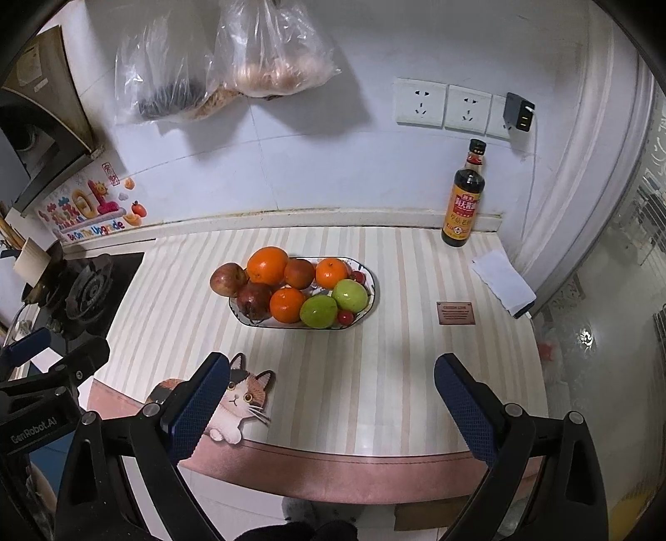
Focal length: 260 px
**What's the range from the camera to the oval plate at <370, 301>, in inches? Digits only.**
17.4

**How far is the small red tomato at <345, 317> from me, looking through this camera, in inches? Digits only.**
16.2

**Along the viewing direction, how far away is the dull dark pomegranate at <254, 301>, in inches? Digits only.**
16.5

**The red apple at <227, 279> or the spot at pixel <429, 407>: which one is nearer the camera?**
spot at pixel <429, 407>

